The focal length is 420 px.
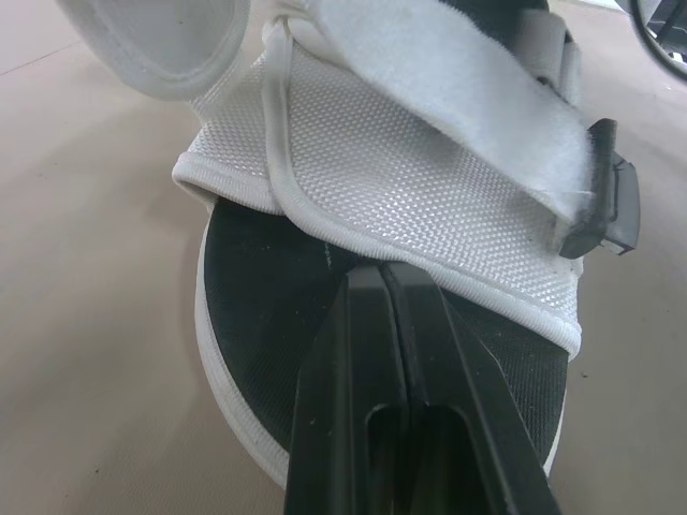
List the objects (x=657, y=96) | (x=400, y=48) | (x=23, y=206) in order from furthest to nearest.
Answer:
1. (x=657, y=96)
2. (x=23, y=206)
3. (x=400, y=48)

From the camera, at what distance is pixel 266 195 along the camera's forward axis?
0.105 meters

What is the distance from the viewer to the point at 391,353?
0.201ft

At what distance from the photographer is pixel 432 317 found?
0.220 feet

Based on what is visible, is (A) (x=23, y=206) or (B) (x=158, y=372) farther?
(A) (x=23, y=206)

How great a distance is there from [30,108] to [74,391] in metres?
0.134

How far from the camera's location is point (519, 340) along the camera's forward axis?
0.331 ft

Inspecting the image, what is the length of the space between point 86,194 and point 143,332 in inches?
2.44

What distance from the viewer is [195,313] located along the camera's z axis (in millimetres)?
104

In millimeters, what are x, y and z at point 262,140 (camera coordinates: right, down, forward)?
(-21, -30, 108)

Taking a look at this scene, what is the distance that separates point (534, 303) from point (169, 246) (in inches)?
4.01

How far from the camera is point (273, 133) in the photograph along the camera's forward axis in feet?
0.343

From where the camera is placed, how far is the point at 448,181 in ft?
0.345

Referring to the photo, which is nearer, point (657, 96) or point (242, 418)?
point (242, 418)

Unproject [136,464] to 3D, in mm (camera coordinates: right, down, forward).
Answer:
(-42, 42, 86)

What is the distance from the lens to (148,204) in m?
0.138

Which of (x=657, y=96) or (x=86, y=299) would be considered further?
(x=657, y=96)

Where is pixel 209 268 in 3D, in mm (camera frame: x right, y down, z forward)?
(-33, 3, 104)

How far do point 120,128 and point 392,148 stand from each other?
0.396ft

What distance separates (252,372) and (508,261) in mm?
66

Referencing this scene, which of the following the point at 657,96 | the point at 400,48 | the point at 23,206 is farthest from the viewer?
the point at 657,96

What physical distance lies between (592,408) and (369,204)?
0.254 feet

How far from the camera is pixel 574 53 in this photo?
0.125 meters
